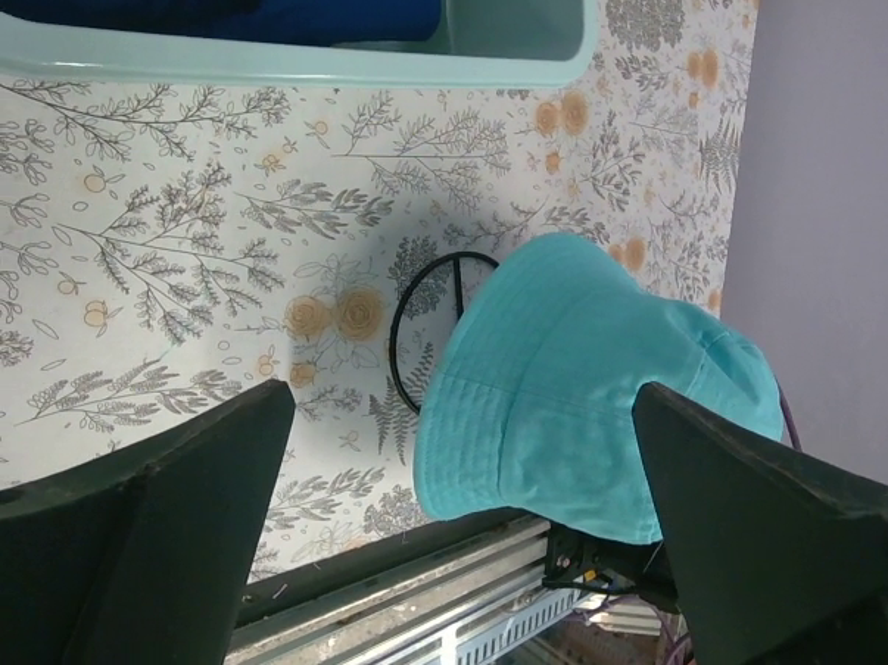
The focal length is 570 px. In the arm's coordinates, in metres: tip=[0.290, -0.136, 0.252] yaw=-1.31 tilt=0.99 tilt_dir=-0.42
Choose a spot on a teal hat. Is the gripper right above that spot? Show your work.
Teal hat: pixel (551, 355)
Going straight down, the gripper lands at: (168, 300)
Offset right in the picture ~ 0.147 m
Offset up in the picture ~ -0.029 m
Picture right, in the arm's axes = (cos(yaw), sin(yaw)) = (cos(-1.31), sin(-1.31)) = (0.258, -0.966)
Picture up, in the arm's axes = (-sin(yaw), cos(yaw)) = (0.966, 0.258)
Move = offset right * picture right + offset up * picture up = 0.147 * (0.258, -0.966) + (-0.029) * (0.966, 0.258) = (0.010, -0.149) m
Target = tip + move = (0.290, -0.136) + (0.010, -0.149) = (0.300, -0.285) m
Length of the move = sqrt(0.010**2 + (-0.149)**2) = 0.149 m
Lined up (within 0.02 m)? 0.149 >= 0.02, so no
